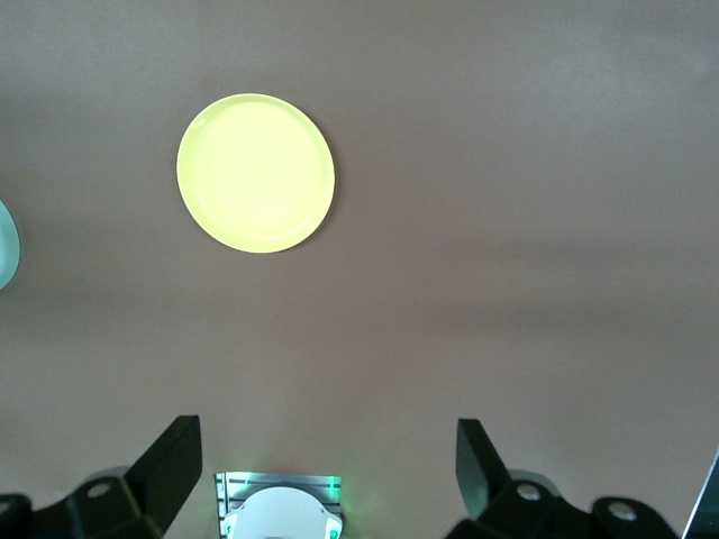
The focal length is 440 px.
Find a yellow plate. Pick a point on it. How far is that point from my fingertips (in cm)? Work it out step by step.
Where the fingertips would meet: at (333, 429), depth: about 16.4 cm
Yellow plate: at (255, 171), depth: about 52.5 cm
Ahead = object depth - fingertip depth = 52.5 - 16.4 = 36.1 cm
Right of the fingertips: about -11.8 cm
Down from the fingertips: about -18.1 cm
Distance = sqrt(ahead^2 + right^2 + down^2) = sqrt(36.1^2 + (-11.8)^2 + (-18.1)^2) = 42.1 cm
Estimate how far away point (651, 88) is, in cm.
49.7
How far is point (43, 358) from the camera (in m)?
0.61
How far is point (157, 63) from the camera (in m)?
0.49
